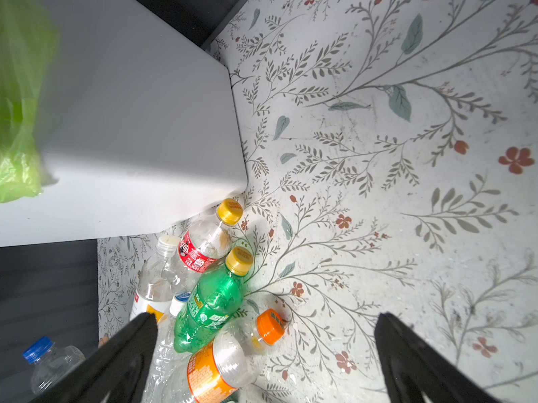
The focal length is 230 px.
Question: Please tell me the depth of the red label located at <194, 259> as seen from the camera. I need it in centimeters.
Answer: About 29.0 centimeters.

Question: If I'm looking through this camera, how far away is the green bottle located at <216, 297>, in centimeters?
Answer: About 26.4 centimeters.

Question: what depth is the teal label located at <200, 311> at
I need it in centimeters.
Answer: About 26.9 centimeters.

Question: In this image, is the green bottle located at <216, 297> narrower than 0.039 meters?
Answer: No.

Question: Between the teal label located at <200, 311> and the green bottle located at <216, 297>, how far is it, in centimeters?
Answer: About 2.7 centimeters.

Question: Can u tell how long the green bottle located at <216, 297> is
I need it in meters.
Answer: About 0.154 meters.

